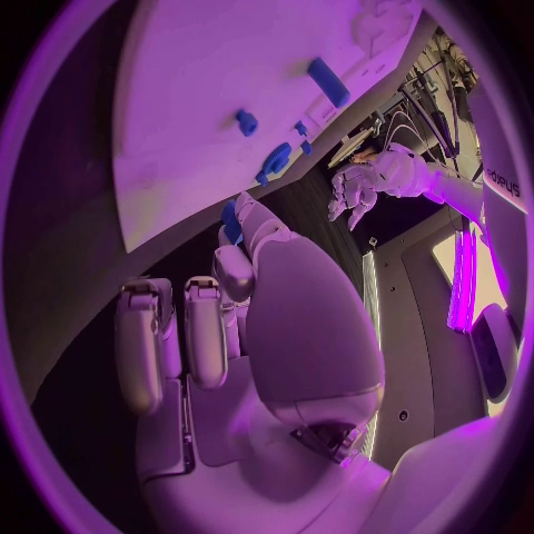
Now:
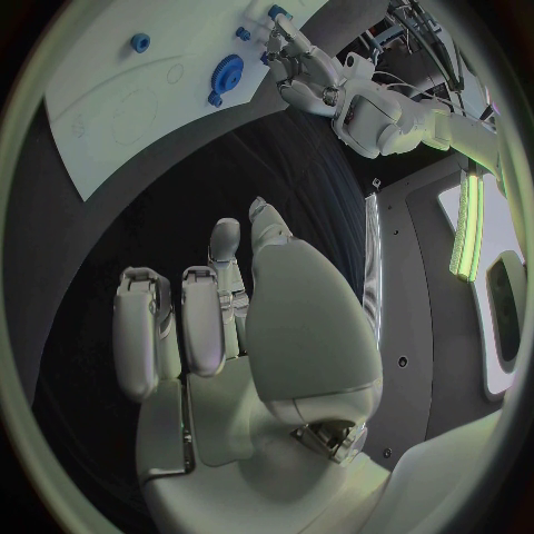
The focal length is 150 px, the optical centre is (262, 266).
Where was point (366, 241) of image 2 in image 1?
[364, 300]
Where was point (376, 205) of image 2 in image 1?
[373, 262]
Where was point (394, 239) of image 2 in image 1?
[391, 296]
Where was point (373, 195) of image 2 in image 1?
[370, 253]
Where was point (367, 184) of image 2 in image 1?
[364, 243]
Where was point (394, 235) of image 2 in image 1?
[391, 292]
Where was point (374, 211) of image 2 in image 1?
[371, 269]
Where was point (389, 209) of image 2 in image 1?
[386, 267]
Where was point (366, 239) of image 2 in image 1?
[364, 298]
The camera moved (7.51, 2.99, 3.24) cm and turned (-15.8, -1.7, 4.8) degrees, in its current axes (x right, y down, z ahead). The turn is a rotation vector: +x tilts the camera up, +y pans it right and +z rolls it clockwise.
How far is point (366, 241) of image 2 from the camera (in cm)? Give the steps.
In image 1: (364, 300)
Lens distortion: too large to triangulate
Depth ~ 178.1 cm
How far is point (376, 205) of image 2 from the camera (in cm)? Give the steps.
In image 1: (373, 262)
Lens distortion: too large to triangulate
Depth ~ 219.2 cm
